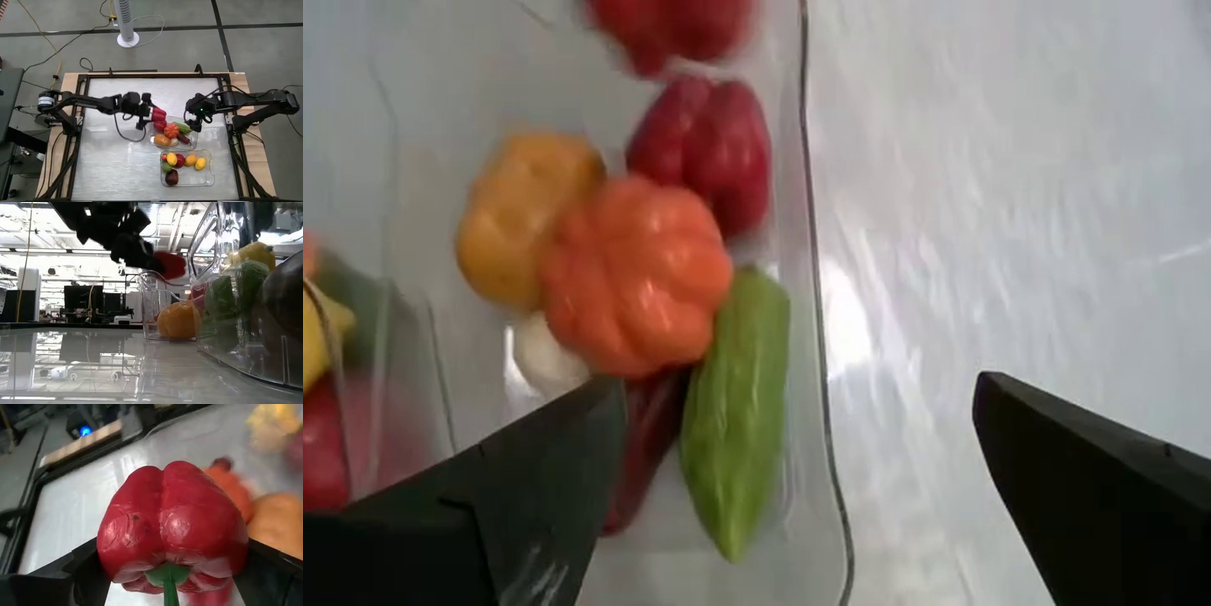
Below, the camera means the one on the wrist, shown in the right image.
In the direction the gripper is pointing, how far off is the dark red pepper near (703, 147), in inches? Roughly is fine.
6
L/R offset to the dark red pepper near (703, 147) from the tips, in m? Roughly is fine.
left by 0.03
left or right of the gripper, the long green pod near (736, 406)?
left
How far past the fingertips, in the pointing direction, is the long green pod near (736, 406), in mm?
115
